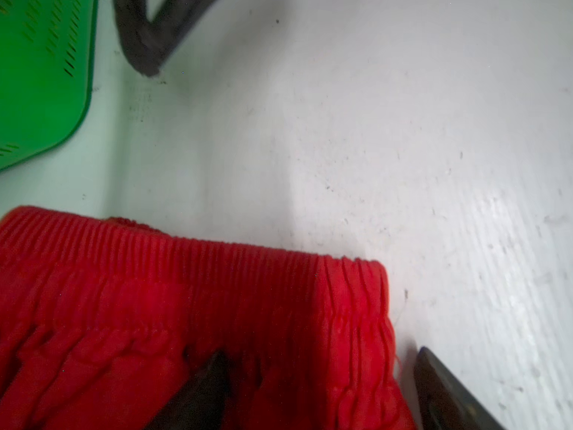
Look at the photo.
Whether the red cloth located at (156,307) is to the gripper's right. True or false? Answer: false
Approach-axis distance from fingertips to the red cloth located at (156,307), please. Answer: ~0.009 m
